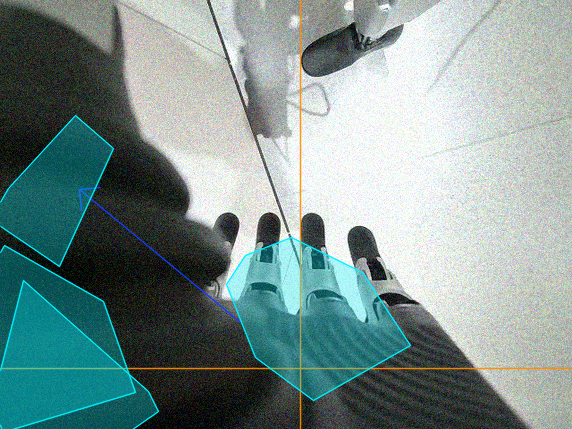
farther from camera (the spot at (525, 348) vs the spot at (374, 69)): the spot at (525, 348)
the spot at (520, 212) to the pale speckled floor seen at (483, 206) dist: 7.0 cm
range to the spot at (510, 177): 51.2 cm
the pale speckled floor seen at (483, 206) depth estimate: 53.8 cm
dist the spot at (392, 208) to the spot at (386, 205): 1.5 cm
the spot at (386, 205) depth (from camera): 58.0 cm
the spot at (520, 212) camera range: 52.5 cm
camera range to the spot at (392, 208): 57.9 cm
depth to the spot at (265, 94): 56.8 cm
